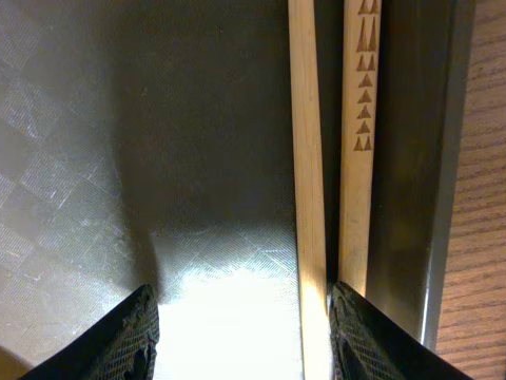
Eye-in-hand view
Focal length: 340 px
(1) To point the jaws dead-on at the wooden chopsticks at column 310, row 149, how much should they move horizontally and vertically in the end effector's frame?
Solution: 1.9 cm to the right, then 4.4 cm up
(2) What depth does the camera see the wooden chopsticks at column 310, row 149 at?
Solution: 8.7 cm
